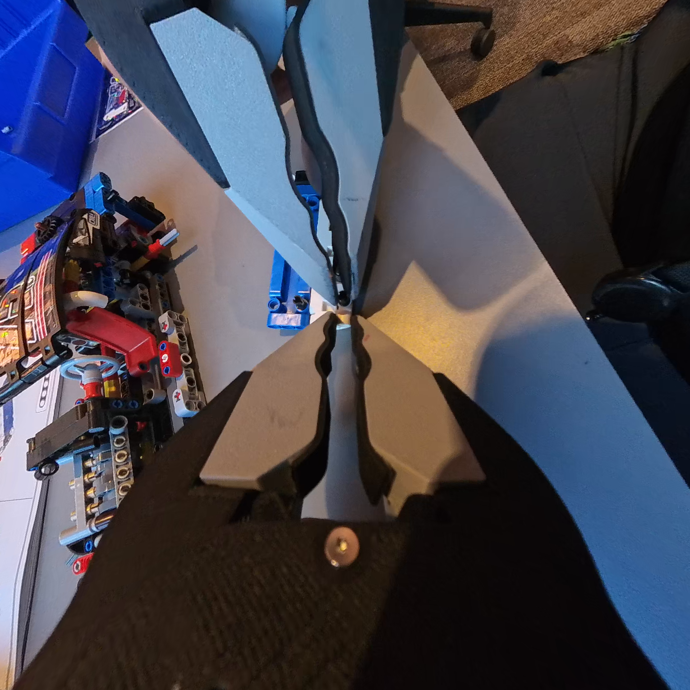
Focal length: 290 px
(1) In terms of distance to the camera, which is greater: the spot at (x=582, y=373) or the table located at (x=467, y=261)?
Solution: The table located at (x=467, y=261)
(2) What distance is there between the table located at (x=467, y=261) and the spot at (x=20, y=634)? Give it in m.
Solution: About 0.361 metres
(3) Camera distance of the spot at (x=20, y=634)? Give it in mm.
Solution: About 191 millimetres
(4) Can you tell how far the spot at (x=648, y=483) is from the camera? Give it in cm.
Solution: About 10.1 centimetres
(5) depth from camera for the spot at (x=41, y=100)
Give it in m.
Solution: About 0.270 metres
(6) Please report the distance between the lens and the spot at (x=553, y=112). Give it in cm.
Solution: About 22.3 centimetres
